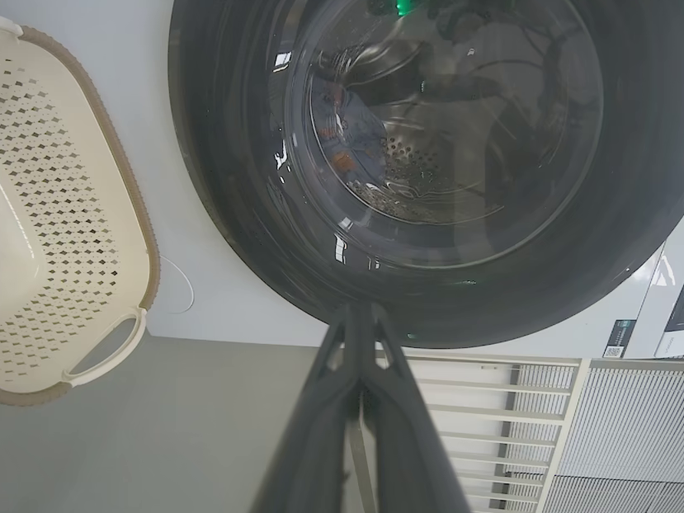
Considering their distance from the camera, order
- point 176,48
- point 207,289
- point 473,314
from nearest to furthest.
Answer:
point 176,48 → point 473,314 → point 207,289

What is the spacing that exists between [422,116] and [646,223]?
227 mm

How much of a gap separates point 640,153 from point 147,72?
0.453 m

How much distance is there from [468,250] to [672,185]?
0.188m

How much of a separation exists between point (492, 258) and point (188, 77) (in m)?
0.334

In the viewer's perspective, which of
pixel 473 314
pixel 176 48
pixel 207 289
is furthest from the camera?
pixel 207 289

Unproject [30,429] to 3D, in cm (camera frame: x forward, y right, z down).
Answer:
(45.7, -34.5, 19.2)

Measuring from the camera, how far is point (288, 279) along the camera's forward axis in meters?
0.431

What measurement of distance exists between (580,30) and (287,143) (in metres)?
0.275

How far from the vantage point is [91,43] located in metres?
0.380

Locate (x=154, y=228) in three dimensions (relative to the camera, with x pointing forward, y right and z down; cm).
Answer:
(49.5, -22.5, -3.4)

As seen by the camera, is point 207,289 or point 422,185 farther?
point 207,289

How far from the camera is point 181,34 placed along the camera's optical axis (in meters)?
0.325

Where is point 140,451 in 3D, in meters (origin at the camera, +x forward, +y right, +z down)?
(0.628, -0.305, 0.297)

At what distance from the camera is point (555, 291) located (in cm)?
38.8

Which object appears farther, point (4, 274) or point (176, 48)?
point (4, 274)

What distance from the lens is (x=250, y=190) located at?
0.389 metres

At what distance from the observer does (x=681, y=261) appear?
1.258 ft

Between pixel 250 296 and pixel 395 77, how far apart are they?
0.320 m

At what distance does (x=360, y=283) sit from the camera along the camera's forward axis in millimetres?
436

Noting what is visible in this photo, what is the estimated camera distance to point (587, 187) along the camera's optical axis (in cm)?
35.1

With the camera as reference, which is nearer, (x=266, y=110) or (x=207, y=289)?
(x=266, y=110)

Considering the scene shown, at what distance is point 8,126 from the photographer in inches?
15.67
